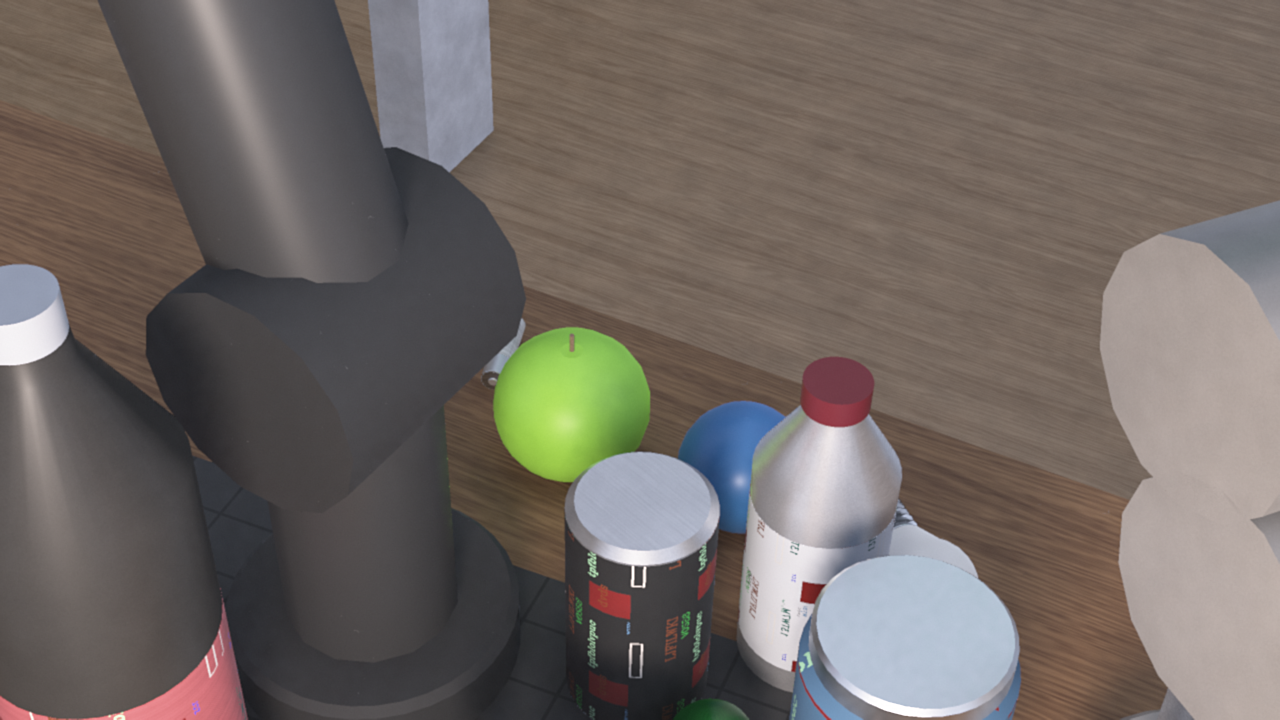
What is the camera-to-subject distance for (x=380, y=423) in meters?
0.656

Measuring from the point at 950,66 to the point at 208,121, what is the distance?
6.958ft

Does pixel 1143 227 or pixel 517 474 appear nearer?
pixel 517 474

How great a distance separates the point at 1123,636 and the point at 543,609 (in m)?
0.283

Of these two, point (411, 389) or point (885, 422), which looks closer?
point (411, 389)

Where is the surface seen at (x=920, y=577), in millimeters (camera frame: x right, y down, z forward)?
(113, 88, 703)

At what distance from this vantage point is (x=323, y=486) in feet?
2.198

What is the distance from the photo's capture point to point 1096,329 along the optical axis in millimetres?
2162

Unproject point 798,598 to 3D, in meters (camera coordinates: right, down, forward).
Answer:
(0.070, 0.106, 0.775)

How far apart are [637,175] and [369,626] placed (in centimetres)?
166.4

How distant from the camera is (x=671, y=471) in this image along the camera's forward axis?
754 millimetres

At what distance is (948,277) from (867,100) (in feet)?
1.351

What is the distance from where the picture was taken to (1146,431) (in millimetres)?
608

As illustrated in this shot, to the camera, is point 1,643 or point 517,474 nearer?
point 1,643

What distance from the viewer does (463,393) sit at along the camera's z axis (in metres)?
0.969

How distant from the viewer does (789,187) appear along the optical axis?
237.1 cm

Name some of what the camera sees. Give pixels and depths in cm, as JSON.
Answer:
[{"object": "can", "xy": [639, 586], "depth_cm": 72.8}]

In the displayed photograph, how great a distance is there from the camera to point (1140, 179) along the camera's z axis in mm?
2403
